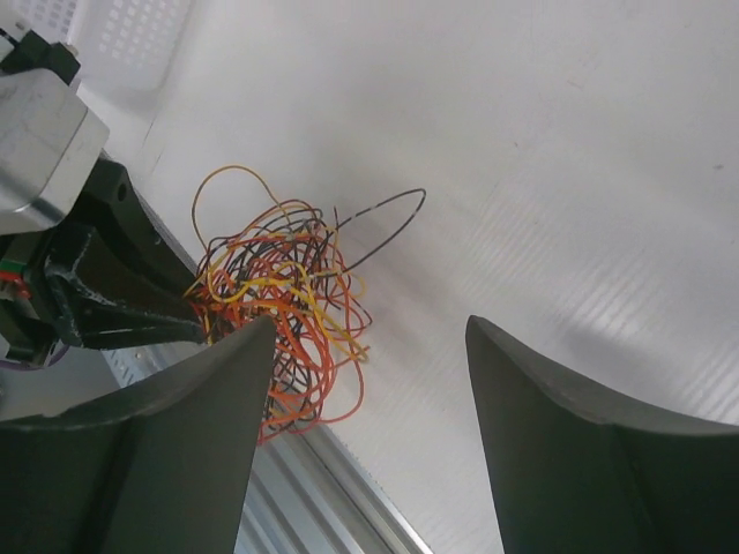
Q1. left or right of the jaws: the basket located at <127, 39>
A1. Left.

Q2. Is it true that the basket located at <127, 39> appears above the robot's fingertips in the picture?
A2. Yep.

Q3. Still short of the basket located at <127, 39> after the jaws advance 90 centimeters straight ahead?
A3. Nope.

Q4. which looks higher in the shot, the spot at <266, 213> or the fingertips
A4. The spot at <266, 213>.

